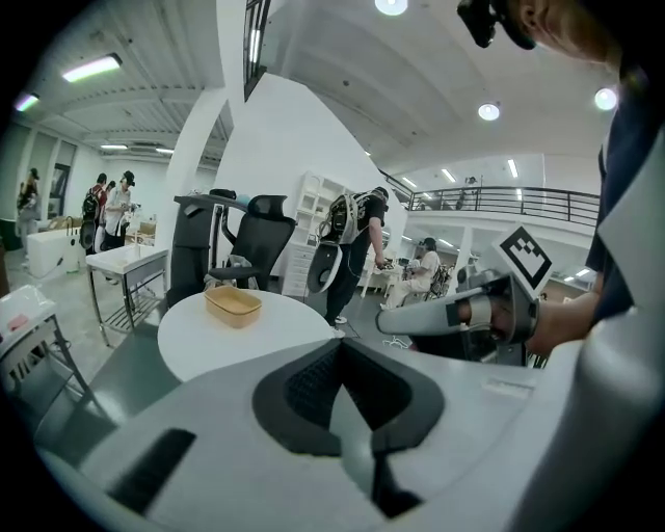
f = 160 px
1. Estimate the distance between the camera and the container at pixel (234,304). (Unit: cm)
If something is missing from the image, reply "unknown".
About 45 cm.
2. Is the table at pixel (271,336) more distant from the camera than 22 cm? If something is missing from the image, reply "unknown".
Yes
